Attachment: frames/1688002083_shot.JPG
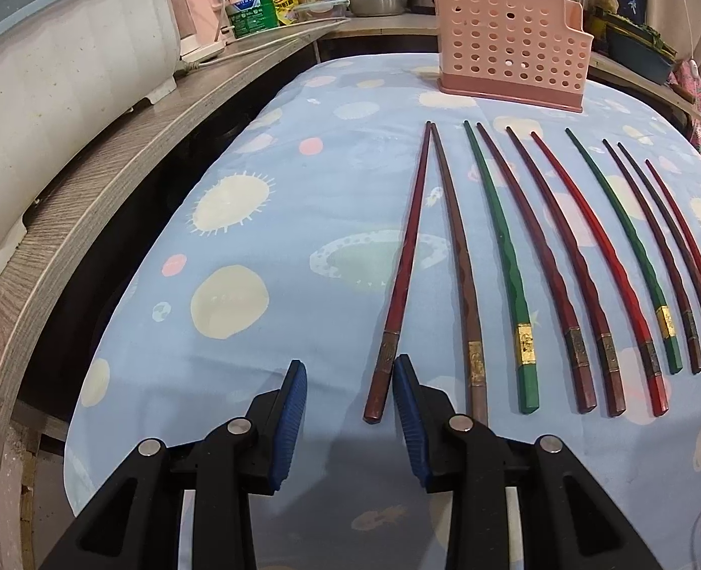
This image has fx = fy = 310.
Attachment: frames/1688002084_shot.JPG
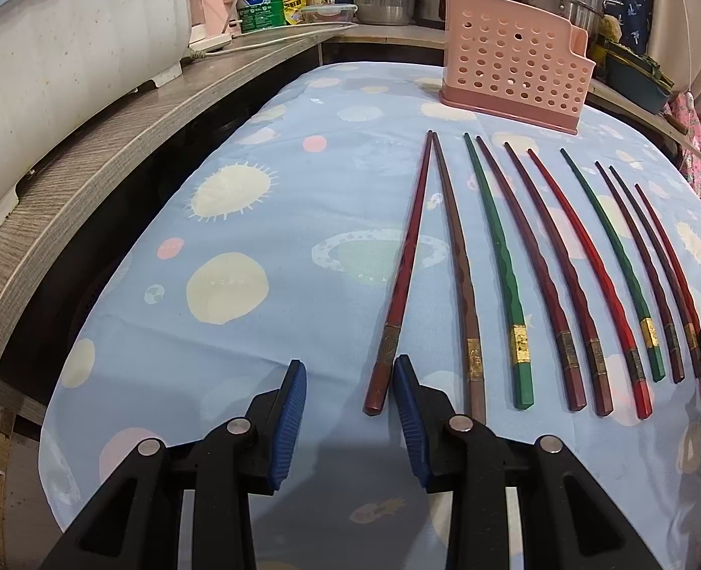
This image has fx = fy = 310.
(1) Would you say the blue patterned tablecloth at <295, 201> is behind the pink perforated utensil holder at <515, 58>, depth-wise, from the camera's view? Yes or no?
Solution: no
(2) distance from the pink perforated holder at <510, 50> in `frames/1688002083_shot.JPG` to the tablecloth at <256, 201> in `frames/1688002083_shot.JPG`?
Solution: 30.0 centimeters
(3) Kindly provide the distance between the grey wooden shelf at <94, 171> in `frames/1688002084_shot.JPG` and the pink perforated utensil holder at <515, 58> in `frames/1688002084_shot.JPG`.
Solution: 39.1 centimeters
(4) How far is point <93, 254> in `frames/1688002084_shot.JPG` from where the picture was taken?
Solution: 38.9 centimeters
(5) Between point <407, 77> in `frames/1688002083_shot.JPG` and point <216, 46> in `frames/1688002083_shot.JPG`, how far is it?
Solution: 32.2 centimeters
